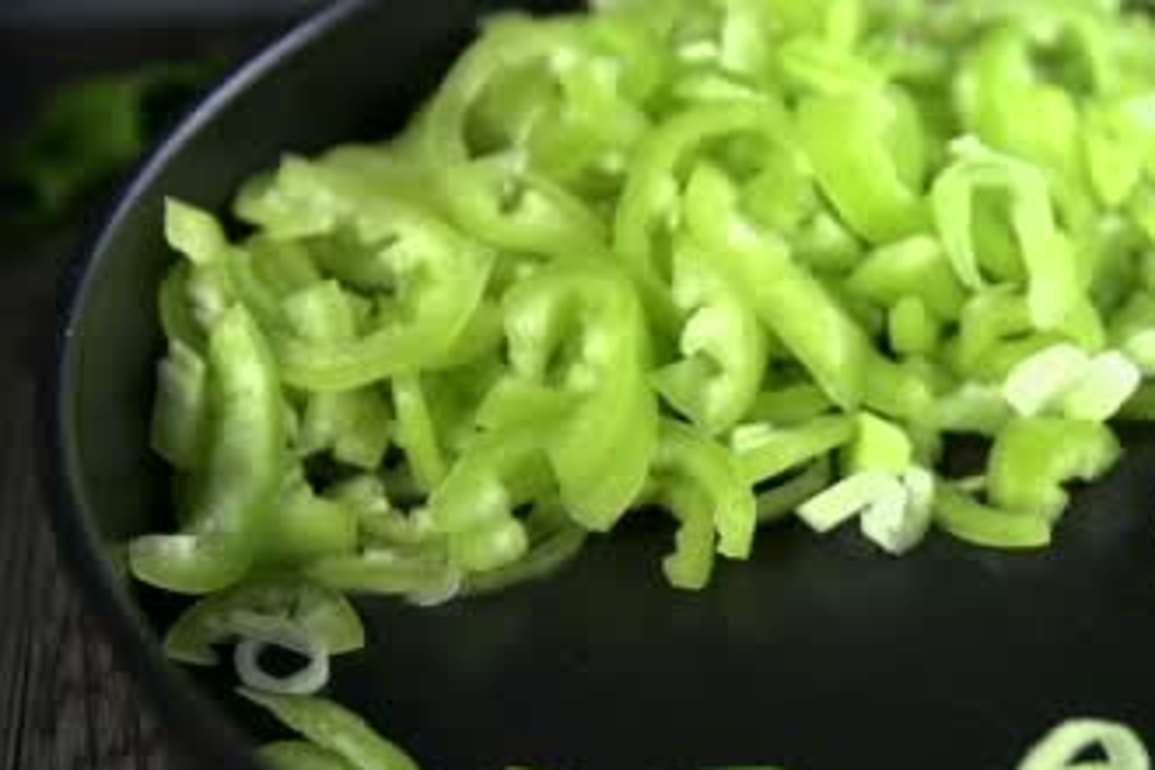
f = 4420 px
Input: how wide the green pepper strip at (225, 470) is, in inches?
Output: 0.4 inches wide.
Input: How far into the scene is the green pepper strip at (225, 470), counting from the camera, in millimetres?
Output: Close to 620 millimetres.
